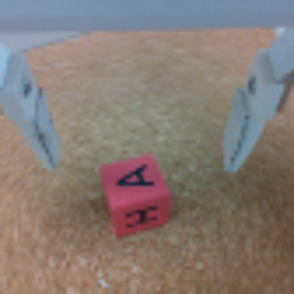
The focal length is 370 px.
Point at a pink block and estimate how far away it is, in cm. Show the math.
Location: (134, 194)
Endpoints: (130, 163), (146, 227)
Size in pixels = √((146 − 130)² + (227 − 163)²) = 66 px
True size ≈ 3.9 cm
Distance from the camera = focal length × true size / size in pixels = 370 × 3.9 / 66 = 21.9 cm
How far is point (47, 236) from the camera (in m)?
0.225
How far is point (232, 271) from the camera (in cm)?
21.3
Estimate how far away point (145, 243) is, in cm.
22.3
